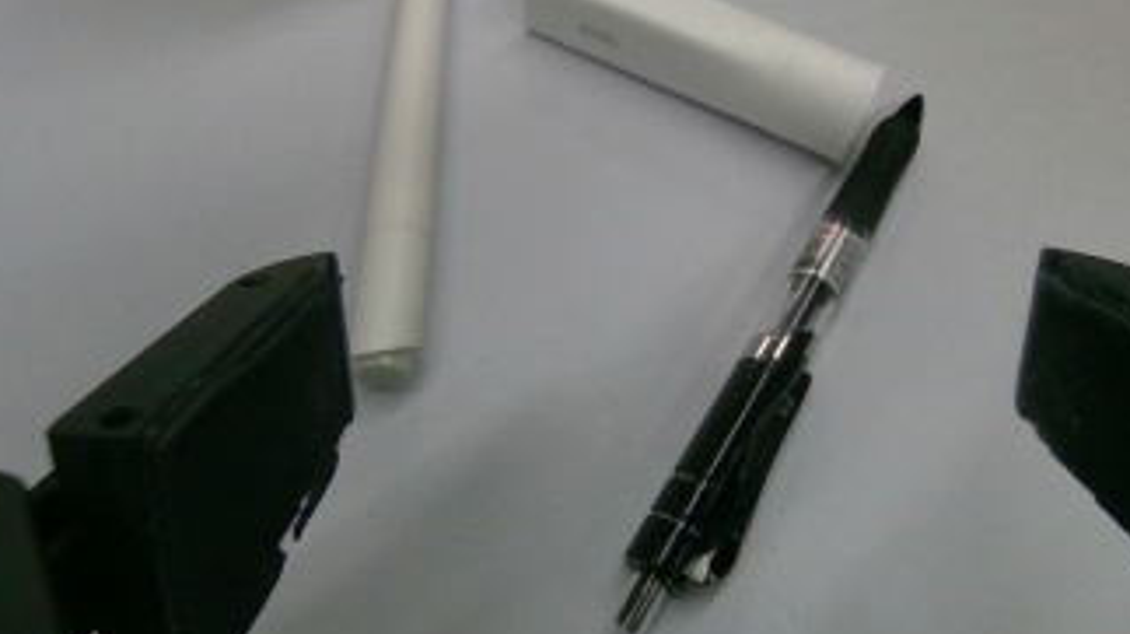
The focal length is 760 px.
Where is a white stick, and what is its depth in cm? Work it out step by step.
Pixel: (400, 148)
Edges: (380, 140), (440, 147)
Size in pixels = sqrt((440 - 380)^2 + (147 - 140)^2) = 60 px
Physical size: about 1.3 cm
Depth = focal length * physical size / size in pixels = 760 * 1.3 / 60 = 16.5 cm
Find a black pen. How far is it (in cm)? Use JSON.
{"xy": [781, 373], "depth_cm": 14.5}
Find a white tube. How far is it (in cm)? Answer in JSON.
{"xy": [704, 43], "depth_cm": 17.9}
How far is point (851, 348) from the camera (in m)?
0.160
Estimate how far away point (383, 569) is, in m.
0.124
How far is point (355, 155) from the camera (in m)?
0.171
